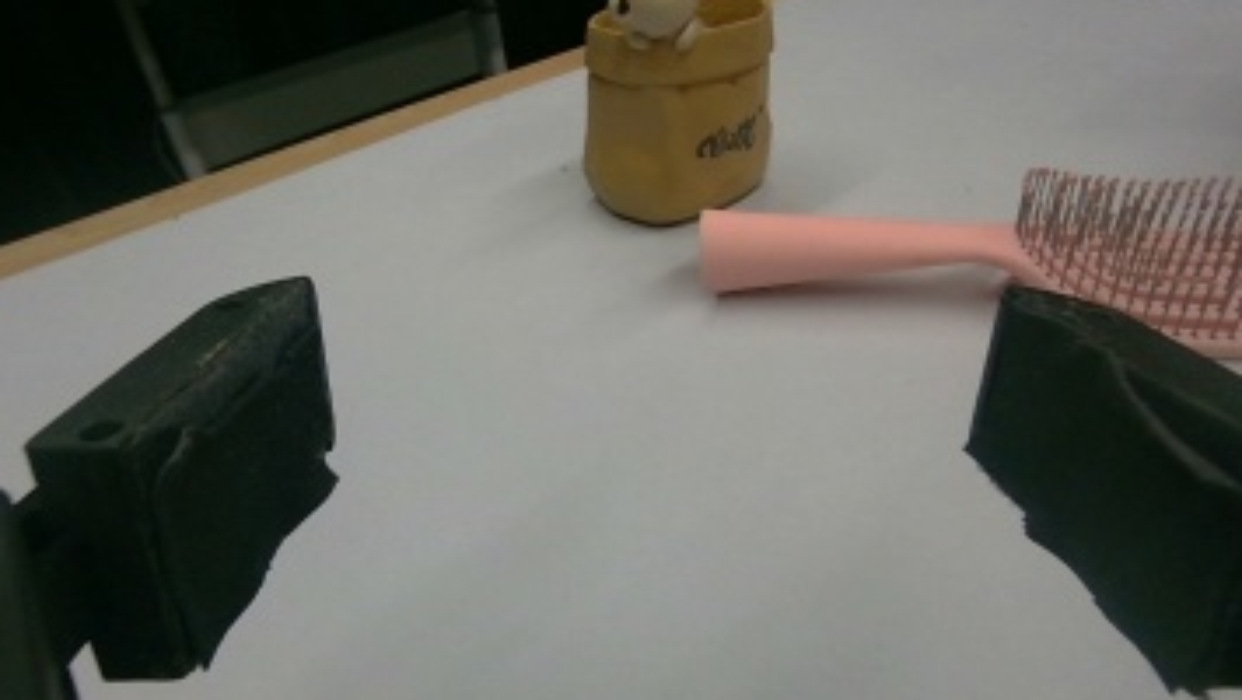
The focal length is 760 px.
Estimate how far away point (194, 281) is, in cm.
33.1
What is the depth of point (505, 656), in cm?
17.3
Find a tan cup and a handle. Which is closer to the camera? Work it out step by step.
Tan cup: at (676, 141), depth ≈ 30.3 cm
Handle: at (764, 250), depth ≈ 26.6 cm
Compare the depths: 26.6 < 30.3
Closer to the camera: handle
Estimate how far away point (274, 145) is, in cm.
166.2
